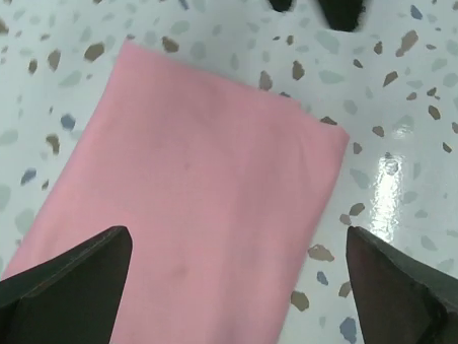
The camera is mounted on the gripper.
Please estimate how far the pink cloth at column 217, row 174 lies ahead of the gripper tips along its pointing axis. around 13.6 cm
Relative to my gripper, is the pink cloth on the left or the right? left
